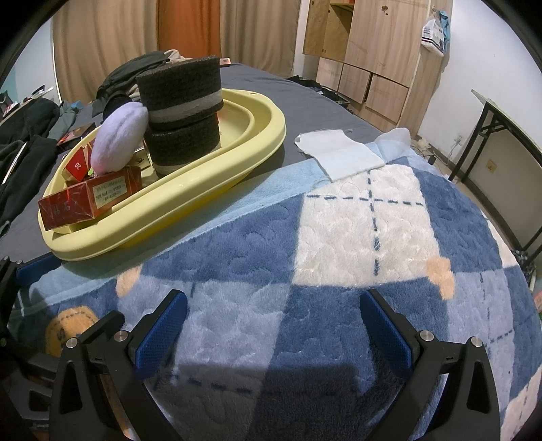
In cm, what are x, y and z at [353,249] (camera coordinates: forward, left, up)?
(10.0, -4.1, -0.8)

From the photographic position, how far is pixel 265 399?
0.06 metres

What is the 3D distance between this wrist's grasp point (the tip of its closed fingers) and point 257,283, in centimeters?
4.0

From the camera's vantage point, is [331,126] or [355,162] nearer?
[355,162]

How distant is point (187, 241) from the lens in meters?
0.11

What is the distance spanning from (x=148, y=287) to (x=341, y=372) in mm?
96

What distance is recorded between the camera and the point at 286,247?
103mm

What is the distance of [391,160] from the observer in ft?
0.50

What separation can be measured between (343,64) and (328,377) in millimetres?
2070

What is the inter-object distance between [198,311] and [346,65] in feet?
6.68

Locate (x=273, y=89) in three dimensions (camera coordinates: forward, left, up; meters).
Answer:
(0.286, -0.005, 0.232)

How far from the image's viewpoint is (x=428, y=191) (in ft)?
0.42

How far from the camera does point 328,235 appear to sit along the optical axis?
10.6 cm

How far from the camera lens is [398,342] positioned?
55 millimetres

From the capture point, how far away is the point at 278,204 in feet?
0.40

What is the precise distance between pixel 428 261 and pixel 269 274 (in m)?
0.09

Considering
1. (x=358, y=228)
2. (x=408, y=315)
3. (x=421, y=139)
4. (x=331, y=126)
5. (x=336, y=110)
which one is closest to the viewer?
(x=408, y=315)

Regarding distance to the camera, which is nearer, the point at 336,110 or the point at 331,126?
the point at 331,126

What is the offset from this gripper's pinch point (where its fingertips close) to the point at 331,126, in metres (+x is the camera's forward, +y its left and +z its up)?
(0.062, -0.061, 0.145)

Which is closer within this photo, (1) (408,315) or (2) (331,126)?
(1) (408,315)

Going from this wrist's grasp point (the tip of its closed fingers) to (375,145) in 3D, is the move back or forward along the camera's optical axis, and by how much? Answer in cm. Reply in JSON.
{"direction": "forward", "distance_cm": 3.7}

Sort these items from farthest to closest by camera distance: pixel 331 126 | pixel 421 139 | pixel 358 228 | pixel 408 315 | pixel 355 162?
1. pixel 421 139
2. pixel 331 126
3. pixel 355 162
4. pixel 358 228
5. pixel 408 315

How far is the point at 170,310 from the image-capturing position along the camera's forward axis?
7.1 centimetres

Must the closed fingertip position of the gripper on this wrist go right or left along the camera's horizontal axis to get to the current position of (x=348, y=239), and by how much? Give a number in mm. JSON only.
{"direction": "right", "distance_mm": 39}

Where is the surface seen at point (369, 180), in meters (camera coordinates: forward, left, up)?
(0.134, -0.069, 0.037)

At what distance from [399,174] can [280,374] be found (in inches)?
6.14

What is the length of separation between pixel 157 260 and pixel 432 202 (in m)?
0.18
